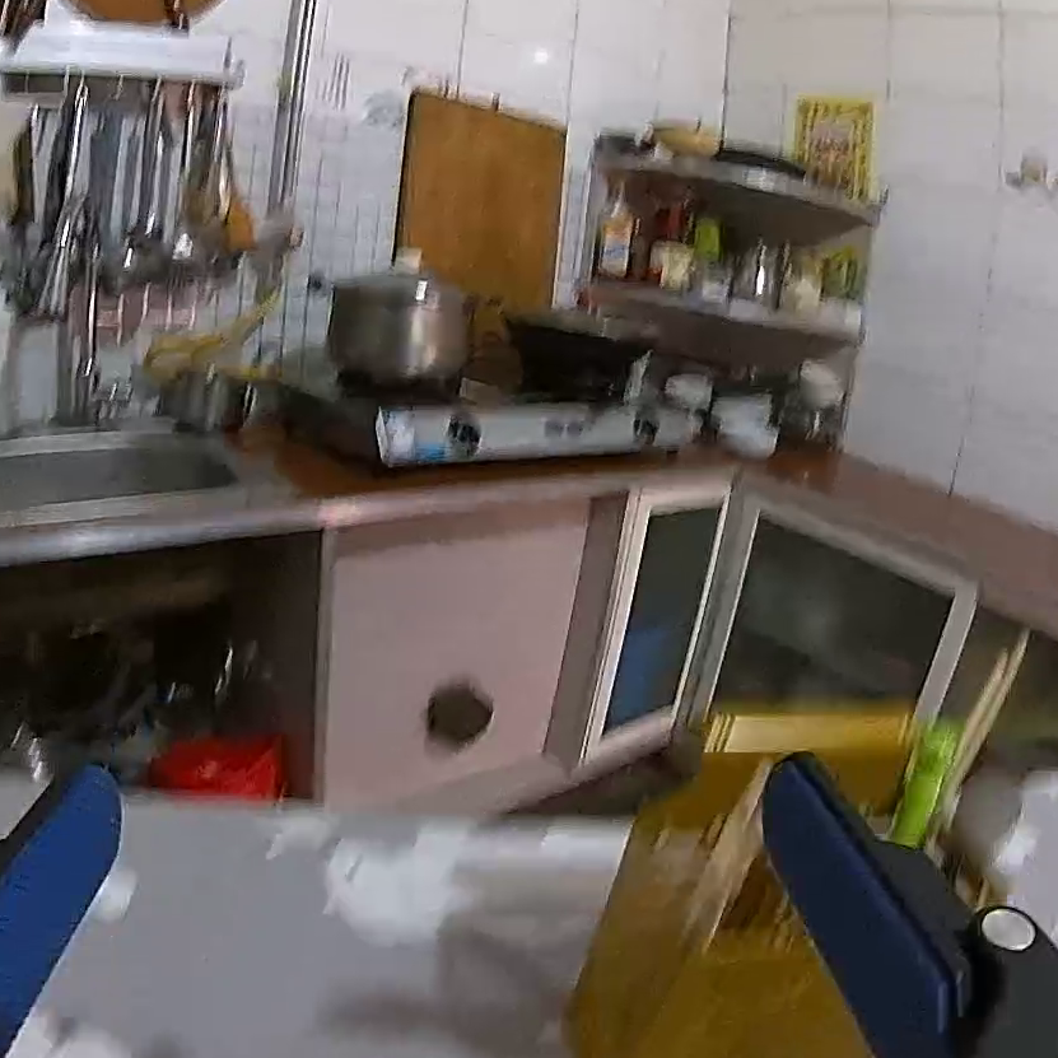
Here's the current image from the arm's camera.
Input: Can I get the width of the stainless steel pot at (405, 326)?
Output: Approximately 22.8 cm
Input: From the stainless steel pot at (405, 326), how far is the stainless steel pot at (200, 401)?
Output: Approximately 39.2 cm
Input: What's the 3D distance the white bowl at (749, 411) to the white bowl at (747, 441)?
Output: Approximately 23.4 cm
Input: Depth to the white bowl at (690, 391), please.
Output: Approximately 196.1 cm
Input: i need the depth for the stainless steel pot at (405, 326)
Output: Approximately 120.0 cm
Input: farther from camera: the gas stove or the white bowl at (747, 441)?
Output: The white bowl
